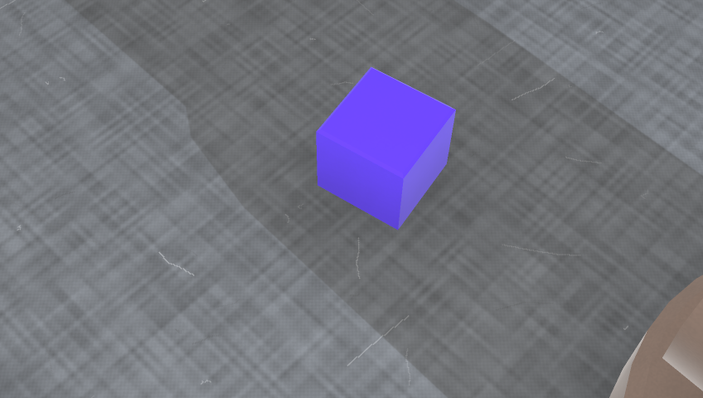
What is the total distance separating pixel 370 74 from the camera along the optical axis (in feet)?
1.026

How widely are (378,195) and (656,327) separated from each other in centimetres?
9.5

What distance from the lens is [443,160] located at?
0.325 m

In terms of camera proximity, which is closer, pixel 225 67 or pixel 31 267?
pixel 31 267

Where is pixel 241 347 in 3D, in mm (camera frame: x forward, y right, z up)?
(294, -34, -46)

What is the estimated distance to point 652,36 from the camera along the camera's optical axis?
0.367 m

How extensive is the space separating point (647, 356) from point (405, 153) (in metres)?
0.093

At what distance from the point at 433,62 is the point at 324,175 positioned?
71mm

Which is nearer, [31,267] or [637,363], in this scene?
[637,363]

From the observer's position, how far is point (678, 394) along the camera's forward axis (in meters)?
0.251

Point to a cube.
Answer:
(384, 147)

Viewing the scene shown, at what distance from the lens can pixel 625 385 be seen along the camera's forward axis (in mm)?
259

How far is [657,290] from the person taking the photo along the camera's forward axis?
0.307 m

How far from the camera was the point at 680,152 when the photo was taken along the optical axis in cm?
33.7

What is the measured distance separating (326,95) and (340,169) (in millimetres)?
49

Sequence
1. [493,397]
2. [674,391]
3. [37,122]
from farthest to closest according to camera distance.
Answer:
[37,122] > [493,397] > [674,391]

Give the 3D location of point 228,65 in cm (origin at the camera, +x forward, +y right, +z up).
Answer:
(35.6, -4.6, 5.0)

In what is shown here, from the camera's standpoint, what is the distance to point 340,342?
0.296 m
